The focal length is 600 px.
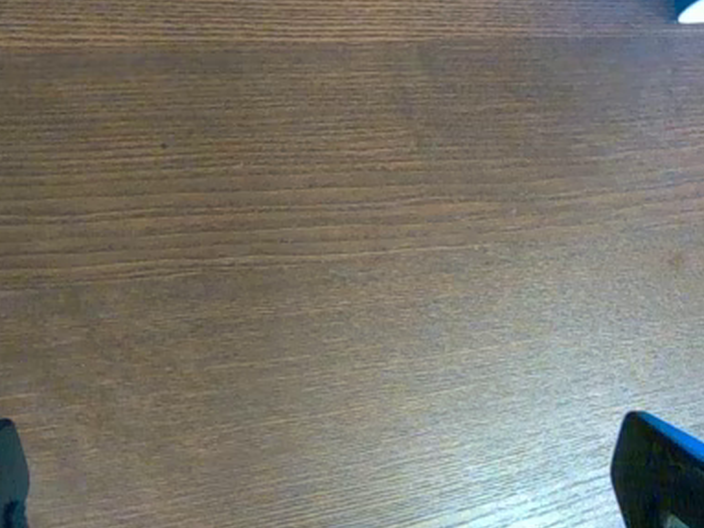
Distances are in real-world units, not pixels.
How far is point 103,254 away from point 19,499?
0.181 m

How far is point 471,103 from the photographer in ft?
0.997

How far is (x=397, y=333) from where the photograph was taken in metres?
0.301

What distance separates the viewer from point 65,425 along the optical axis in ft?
0.855

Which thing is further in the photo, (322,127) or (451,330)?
(451,330)

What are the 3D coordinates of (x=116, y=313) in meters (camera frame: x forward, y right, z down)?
(0.263, -0.106, 0.022)

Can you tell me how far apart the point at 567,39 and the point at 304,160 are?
15.8 centimetres

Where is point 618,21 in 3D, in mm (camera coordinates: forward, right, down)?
(324, 145, -132)

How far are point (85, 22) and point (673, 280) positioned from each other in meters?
0.333

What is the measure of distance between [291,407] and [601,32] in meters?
0.256

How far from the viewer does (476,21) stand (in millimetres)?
302

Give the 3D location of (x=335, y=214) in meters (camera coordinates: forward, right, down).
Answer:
(0.288, -0.008, -0.024)

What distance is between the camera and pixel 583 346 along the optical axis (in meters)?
0.331

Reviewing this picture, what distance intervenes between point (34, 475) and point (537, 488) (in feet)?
0.824

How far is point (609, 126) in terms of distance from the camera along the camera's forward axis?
327mm

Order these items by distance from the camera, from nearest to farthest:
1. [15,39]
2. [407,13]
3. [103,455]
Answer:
[15,39] → [103,455] → [407,13]

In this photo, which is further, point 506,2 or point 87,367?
point 506,2

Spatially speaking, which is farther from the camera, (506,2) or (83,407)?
(506,2)

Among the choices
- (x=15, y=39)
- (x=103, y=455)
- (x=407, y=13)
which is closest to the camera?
(x=15, y=39)

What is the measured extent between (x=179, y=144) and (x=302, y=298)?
92 mm

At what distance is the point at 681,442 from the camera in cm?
8.5

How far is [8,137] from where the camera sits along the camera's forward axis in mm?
246

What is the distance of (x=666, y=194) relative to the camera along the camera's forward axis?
1.114 ft
